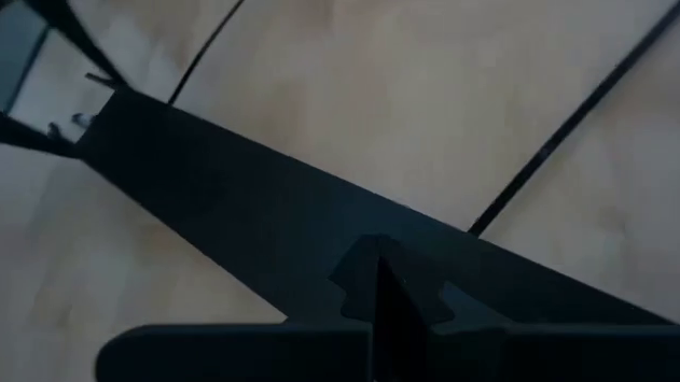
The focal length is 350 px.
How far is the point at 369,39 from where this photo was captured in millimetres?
195

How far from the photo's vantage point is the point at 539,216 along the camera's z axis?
13.3 centimetres

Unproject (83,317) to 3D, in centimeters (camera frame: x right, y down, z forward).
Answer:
(-15.4, 7.6, 20.7)

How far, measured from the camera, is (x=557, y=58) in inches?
5.79

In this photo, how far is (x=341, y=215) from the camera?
137 millimetres

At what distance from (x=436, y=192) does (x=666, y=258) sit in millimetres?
79

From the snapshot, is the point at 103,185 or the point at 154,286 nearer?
the point at 154,286

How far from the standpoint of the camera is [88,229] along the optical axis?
0.235 m

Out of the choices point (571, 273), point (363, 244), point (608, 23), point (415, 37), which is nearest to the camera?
point (363, 244)

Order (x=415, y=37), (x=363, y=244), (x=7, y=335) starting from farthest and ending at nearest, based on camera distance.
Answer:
(x=7, y=335)
(x=415, y=37)
(x=363, y=244)

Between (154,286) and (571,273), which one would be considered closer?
(571,273)

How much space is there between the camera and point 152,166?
183mm

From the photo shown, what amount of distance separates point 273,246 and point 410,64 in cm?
11.3

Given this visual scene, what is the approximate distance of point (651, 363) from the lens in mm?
34

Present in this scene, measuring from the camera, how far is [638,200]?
0.122m

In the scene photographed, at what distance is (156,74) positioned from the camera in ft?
0.883

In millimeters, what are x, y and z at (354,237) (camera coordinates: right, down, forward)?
(5, 18, 132)

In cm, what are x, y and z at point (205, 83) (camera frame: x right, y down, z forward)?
(-9.4, -7.5, 24.3)

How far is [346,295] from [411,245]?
0.198ft

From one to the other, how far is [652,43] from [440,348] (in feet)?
0.527

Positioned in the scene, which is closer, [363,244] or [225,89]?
[363,244]

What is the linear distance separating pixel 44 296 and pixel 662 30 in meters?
0.362
